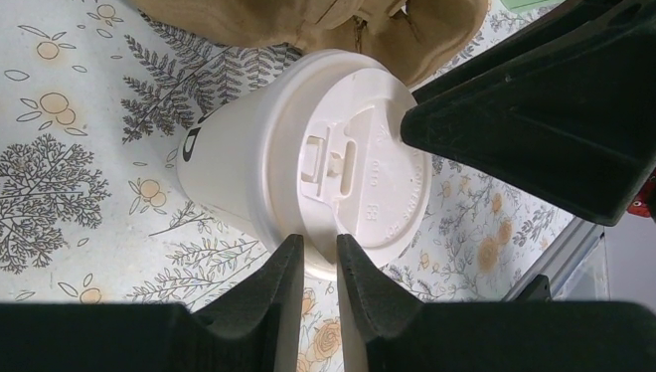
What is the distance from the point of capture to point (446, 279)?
409mm

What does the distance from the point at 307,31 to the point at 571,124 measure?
15.9 cm

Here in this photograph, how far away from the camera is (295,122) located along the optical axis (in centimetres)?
14.1

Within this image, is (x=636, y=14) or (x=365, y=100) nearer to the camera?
(x=636, y=14)

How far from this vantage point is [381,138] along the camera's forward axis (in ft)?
0.55

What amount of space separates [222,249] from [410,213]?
0.418 ft

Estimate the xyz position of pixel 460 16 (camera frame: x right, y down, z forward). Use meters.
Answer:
(0.085, -0.109, 0.273)

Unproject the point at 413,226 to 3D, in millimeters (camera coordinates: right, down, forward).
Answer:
(37, 17, 182)

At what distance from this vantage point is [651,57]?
121 mm

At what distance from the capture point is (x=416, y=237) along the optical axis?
14.79 inches

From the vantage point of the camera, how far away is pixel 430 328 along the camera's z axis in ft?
0.11

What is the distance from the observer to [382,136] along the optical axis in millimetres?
168

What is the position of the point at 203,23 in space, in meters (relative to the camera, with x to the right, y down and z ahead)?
(-0.066, -0.086, 0.225)

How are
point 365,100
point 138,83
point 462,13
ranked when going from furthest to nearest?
point 462,13, point 138,83, point 365,100

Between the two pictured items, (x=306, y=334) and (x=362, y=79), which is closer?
(x=362, y=79)

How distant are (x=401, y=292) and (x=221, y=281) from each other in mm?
189

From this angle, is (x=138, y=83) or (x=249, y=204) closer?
(x=249, y=204)

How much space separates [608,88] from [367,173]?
0.273 ft

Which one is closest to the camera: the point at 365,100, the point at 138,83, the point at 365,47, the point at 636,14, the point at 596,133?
the point at 636,14

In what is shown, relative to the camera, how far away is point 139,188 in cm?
22.5

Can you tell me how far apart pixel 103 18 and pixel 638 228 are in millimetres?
740

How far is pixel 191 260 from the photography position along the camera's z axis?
0.805 ft

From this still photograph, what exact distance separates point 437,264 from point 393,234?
0.787 ft
